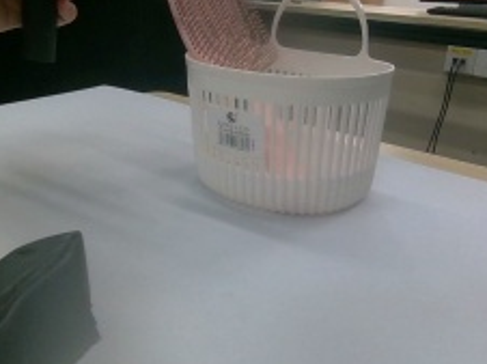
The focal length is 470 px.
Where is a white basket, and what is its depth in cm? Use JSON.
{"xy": [287, 119], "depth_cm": 30.5}
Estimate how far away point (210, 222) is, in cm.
32.9
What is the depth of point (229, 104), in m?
0.316
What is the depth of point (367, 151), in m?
0.338
